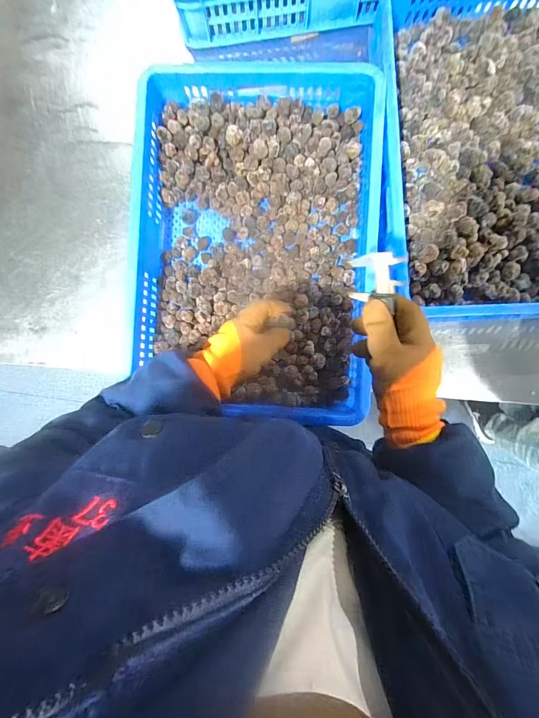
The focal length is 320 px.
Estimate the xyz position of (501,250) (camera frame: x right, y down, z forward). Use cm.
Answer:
(39.9, -18.7, 55.9)

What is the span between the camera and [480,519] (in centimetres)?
29.9

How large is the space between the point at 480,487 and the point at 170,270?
0.582 m

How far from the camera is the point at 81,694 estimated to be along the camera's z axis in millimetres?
96

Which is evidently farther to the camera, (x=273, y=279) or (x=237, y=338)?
(x=273, y=279)

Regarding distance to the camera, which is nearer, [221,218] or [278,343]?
[278,343]

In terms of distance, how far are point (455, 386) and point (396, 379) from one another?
36.6 centimetres

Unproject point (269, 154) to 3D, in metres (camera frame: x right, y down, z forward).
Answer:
(0.000, -0.362, 0.575)

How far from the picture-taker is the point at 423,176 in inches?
23.28

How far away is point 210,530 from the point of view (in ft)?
0.448

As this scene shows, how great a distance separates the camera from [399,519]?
0.669 feet

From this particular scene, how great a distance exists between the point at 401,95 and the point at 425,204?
0.698ft

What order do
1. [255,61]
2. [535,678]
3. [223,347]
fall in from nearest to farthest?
[535,678]
[223,347]
[255,61]

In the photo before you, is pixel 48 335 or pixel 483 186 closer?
pixel 483 186

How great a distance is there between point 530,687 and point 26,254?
0.868 meters

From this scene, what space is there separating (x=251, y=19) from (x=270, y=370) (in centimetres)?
65.6

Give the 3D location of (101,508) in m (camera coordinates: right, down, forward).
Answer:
(-0.086, 0.076, 0.165)

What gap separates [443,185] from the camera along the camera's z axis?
0.591 m

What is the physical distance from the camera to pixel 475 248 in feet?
1.812

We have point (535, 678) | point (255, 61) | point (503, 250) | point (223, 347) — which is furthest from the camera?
point (255, 61)

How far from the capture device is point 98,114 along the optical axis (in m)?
0.650

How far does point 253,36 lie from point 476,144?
18.57 inches

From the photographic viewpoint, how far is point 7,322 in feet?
2.157
